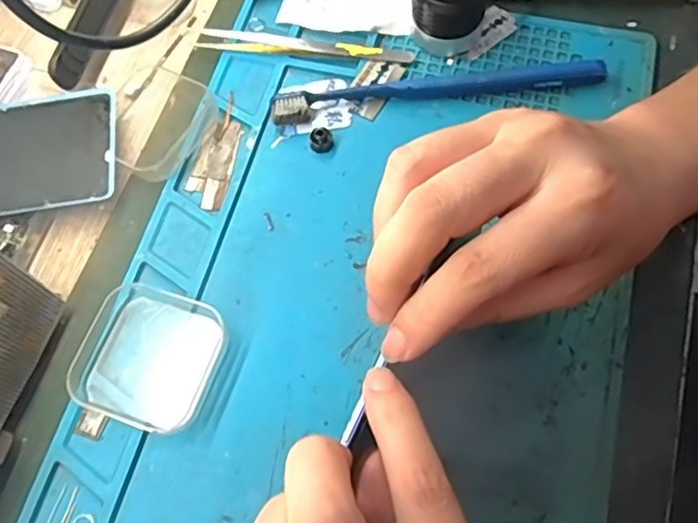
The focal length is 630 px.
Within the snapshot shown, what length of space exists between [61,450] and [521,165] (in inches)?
9.48

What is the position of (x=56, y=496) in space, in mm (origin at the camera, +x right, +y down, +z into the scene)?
(-134, 108, 287)

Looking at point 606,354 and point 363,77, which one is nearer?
point 606,354

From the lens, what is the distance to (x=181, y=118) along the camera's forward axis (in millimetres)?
360

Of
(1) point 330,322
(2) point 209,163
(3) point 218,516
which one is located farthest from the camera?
(2) point 209,163

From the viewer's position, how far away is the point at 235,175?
0.343 m

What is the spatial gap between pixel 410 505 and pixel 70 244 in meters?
0.244

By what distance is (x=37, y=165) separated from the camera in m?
0.341

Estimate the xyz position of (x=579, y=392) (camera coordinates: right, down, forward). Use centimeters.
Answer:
(10.7, 6.1, 29.3)

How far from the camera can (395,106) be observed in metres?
0.357

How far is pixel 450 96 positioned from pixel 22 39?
0.274 meters

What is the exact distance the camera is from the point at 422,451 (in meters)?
0.195

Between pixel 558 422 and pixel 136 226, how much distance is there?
23.5 centimetres

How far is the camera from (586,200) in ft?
0.649

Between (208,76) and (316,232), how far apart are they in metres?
0.127

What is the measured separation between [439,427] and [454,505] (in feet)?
0.337

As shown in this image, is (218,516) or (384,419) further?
(218,516)

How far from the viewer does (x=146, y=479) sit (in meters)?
0.287

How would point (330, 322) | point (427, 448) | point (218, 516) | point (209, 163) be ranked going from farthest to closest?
point (209, 163)
point (330, 322)
point (218, 516)
point (427, 448)

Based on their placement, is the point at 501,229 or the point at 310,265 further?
the point at 310,265

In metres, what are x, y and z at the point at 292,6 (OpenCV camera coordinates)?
(-0.035, -0.158, 0.387)

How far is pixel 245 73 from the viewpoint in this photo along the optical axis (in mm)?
372

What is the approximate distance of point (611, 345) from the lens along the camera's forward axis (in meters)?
0.301
